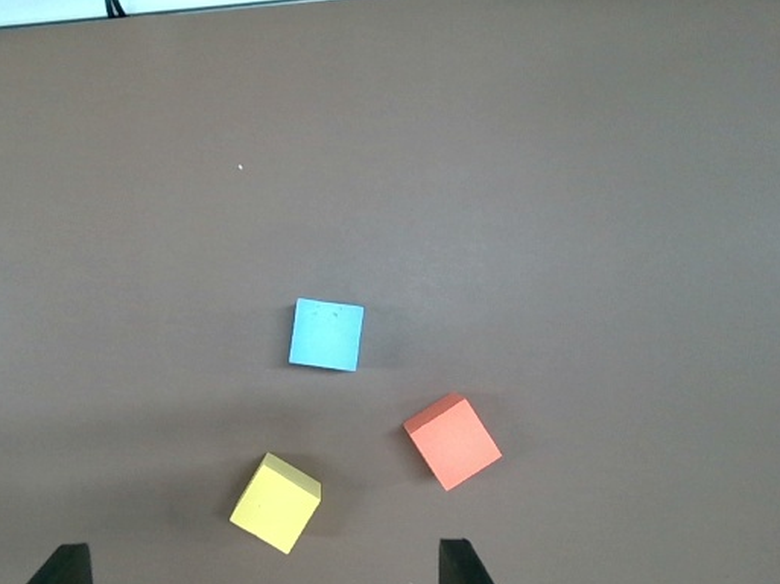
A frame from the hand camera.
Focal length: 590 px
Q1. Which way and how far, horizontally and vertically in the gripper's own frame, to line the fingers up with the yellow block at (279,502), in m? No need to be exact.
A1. You'd move 0.01 metres to the left and 0.13 metres down.

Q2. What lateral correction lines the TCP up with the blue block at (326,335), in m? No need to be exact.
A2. It comes to 0.03 metres to the right.

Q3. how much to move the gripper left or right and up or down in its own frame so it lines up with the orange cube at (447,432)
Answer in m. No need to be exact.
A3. To center the orange cube at (447,432) on the tool axis, the gripper moves 0.14 metres to the right and 0.07 metres down.

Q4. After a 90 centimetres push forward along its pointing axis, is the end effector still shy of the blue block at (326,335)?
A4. No.

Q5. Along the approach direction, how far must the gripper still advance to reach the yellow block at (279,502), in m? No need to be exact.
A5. Approx. 0.36 metres.

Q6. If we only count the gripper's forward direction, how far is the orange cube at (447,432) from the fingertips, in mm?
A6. 366 millimetres or so.

